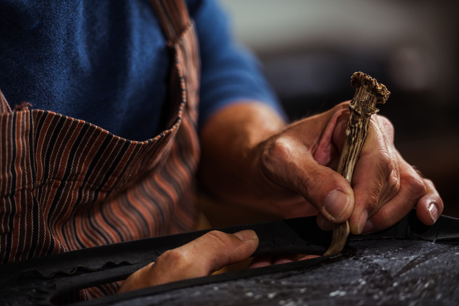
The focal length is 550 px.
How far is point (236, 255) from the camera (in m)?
0.371
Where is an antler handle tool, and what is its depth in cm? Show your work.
Position in the image: (356, 140)
Edges: (333, 255), (369, 76)
Size in pixels = √((369 − 333)² + (255 − 76)²) = 183 px
Actual size ≈ 13.0 cm
Depth = focal length × actual size ÷ size in pixels = 550 × 13.0 ÷ 183 = 39.1 cm
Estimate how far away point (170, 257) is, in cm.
35.2
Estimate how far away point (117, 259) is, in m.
0.375
